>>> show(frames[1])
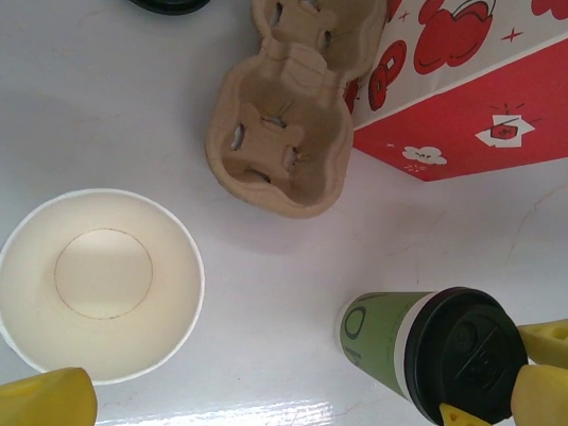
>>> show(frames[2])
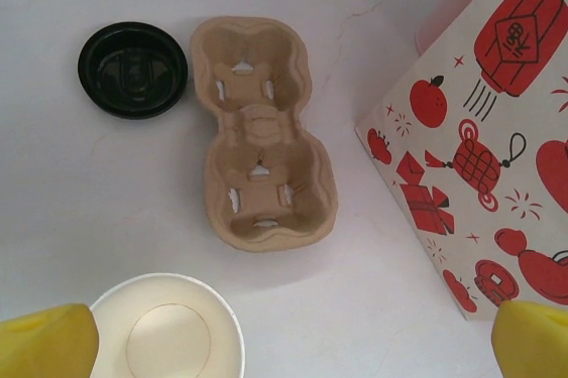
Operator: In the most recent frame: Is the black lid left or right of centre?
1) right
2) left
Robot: 2
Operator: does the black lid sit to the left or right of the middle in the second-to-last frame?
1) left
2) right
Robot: 2
